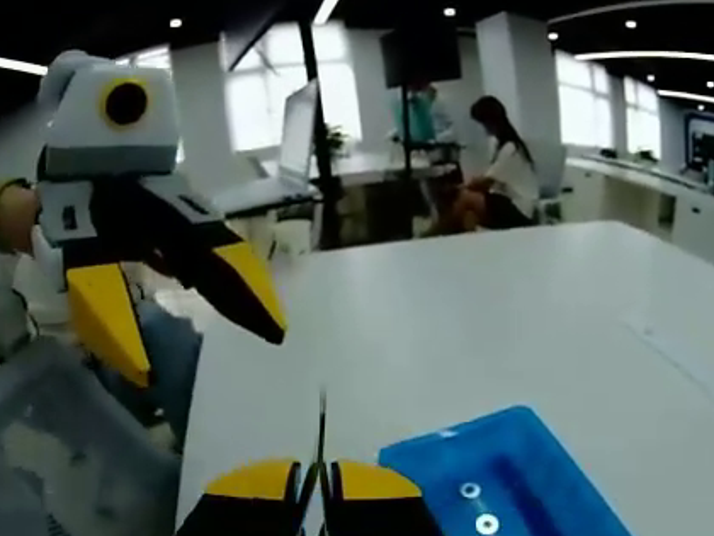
- How far off is the tray at x=561, y=533 from the surface at x=432, y=140? Reply in plain English.
- Estimated: 1.797 m.
- Camera-to-surface at x=48, y=359 range? Reply in plain English.
- About 0.177 m.
- In this picture, how far from the camera is the tray at x=561, y=533? Reply in plain English.
- Close to 0.164 m.
- How far away does the surface at x=28, y=354 sit from the point where this was shot? Reply in plain English.
- Roughly 0.162 m from the viewpoint.
- The surface at x=359, y=218 or the surface at x=376, y=317, farther from camera? Reply in plain English.
- The surface at x=359, y=218, by depth.
- distance from camera to the surface at x=432, y=140? Reply in plain English.
- Looks like 1.739 m.
- the depth at the surface at x=252, y=22? Reply in plain English.
- About 0.647 m from the camera.
- Report the point-to-point distance between the surface at x=48, y=359 and the surface at x=252, y=22. Reply in plain English.
- Roughly 0.779 m.
